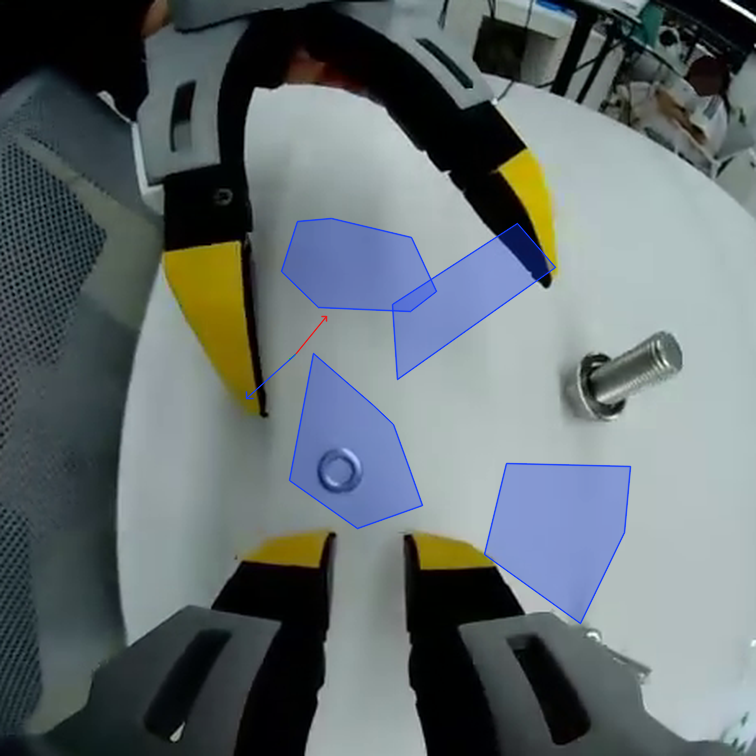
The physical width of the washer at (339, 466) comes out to 19 mm.
